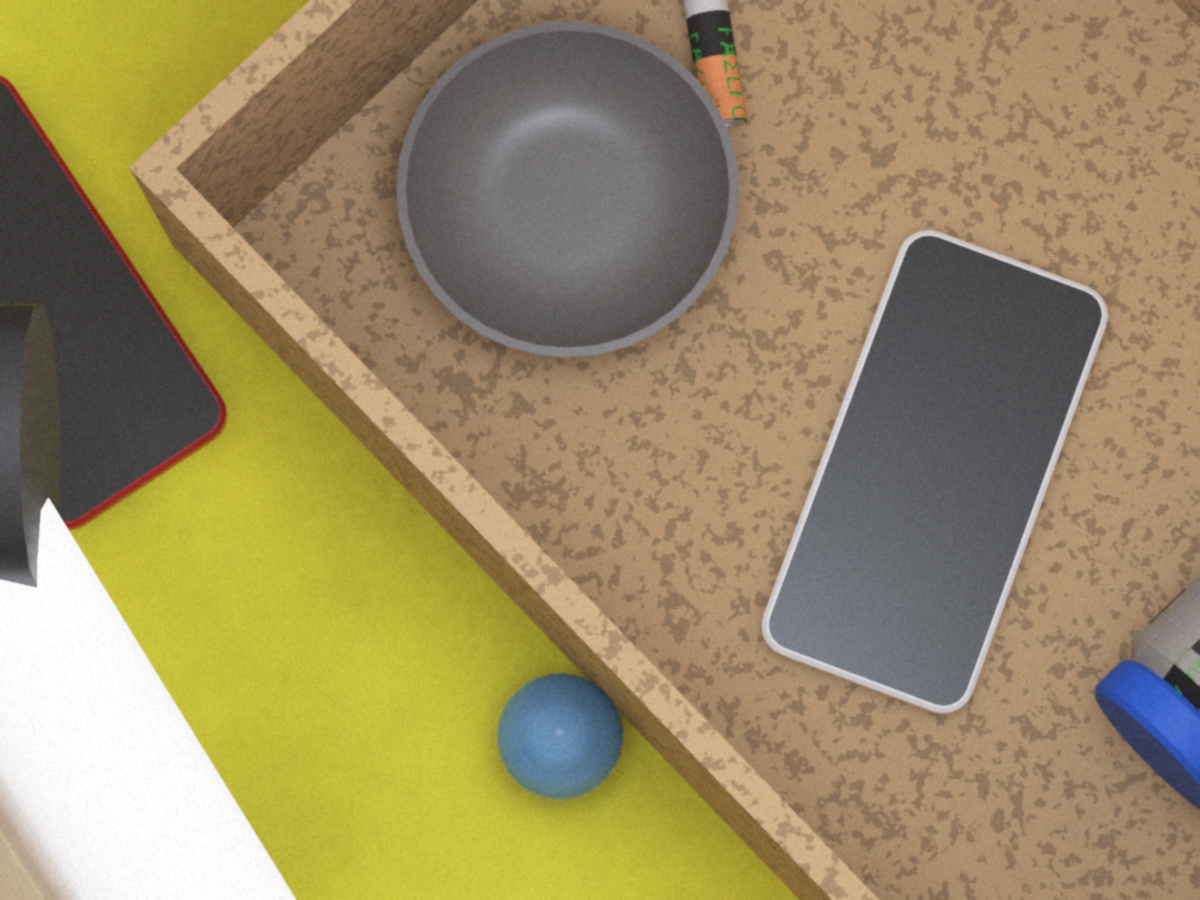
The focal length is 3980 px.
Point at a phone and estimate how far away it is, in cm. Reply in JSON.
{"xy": [934, 472], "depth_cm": 126.6}
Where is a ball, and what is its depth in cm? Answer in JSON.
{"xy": [560, 736], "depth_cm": 122.6}
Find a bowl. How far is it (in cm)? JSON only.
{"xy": [567, 189], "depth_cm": 128.4}
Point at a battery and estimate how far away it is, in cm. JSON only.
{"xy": [716, 57], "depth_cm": 127.9}
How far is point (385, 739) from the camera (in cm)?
126.6
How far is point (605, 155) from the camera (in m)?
1.285
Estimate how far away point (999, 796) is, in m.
1.260
